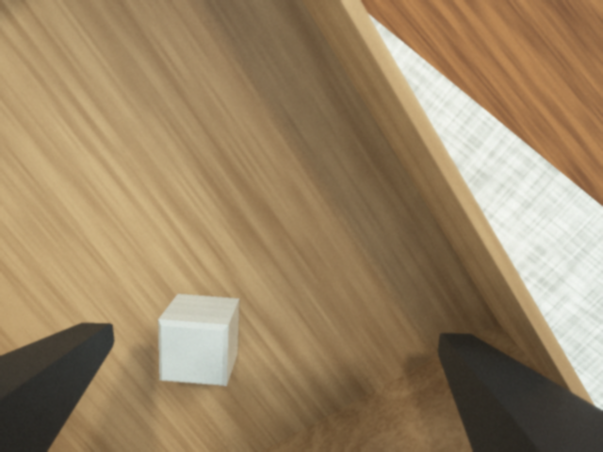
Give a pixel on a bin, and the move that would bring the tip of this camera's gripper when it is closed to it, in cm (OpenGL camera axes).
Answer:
(250, 212), offset (-1.0, 3.6, -2.5)

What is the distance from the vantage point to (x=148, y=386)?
0.163 metres

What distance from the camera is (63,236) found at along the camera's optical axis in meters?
0.148

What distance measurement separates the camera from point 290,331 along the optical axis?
15.5 centimetres

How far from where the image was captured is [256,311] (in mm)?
153

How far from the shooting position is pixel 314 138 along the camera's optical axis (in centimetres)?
13.7

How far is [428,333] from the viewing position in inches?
6.01

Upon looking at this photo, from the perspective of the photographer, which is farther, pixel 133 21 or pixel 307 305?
pixel 307 305

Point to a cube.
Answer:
(199, 339)

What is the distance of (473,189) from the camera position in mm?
142

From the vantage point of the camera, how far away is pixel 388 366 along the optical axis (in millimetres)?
157

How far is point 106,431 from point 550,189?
0.186 m

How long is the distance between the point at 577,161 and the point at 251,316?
0.121m

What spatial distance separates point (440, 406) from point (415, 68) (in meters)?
0.106

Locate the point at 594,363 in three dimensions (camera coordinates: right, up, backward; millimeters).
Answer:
(107, -51, -157)

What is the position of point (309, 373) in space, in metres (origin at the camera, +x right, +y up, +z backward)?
(0.003, -0.055, -0.159)

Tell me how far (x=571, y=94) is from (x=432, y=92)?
43 mm

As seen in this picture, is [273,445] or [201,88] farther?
[273,445]
